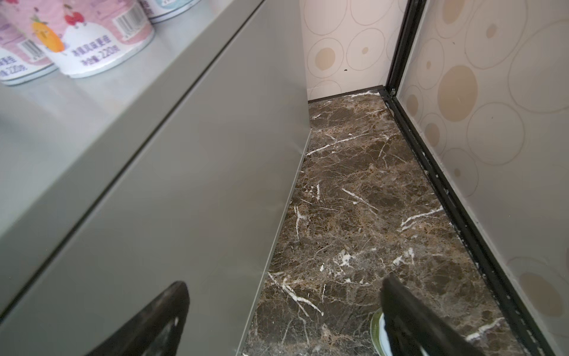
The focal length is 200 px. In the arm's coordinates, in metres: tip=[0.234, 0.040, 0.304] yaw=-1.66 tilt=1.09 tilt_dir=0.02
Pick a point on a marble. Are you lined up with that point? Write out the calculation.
Marble: at (366, 226)
Where the gripper would land if lowered straight down: (317, 314)
Gap right in the picture ≈ 0.111 m
Gap up in the picture ≈ 0.137 m
Picture right, in the arm's axes = (cos(yaw), sin(yaw)) = (cos(-1.66), sin(-1.66)) = (-0.089, -0.996)
Picture up, in the arm's axes = (-sin(yaw), cos(yaw)) = (0.996, -0.089)
Move = gap right × picture right + gap up × picture up = 0.111 × (-0.089, -0.996) + 0.137 × (0.996, -0.089) = (0.127, -0.123) m
Goal = tip + move = (0.234, 0.040) + (0.127, -0.123) = (0.361, -0.083) m
Length of the move = √(0.127² + (-0.123)²) = 0.177 m
Lined up (within 0.02 m)? 0.177 ≥ 0.02, so no
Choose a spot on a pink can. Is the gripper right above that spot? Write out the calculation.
Pink can: at (89, 35)
Where the gripper would land if lowered straight down: (317, 314)
Gap right in the picture ≈ -0.111 m
Gap up in the picture ≈ 0.131 m
Picture right, in the arm's axes = (cos(yaw), sin(yaw)) = (cos(-1.66), sin(-1.66)) = (-0.089, -0.996)
Picture up, in the arm's axes = (-sin(yaw), cos(yaw)) = (0.996, -0.089)
Move = gap right × picture right + gap up × picture up = -0.111 × (-0.089, -0.996) + 0.131 × (0.996, -0.089) = (0.140, 0.099) m
Goal = tip + move = (0.234, 0.040) + (0.140, 0.099) = (0.374, 0.139) m
Length of the move = √(0.140² + 0.099²) = 0.171 m
Lined up (within 0.02 m)? 0.171 ≥ 0.02, so no
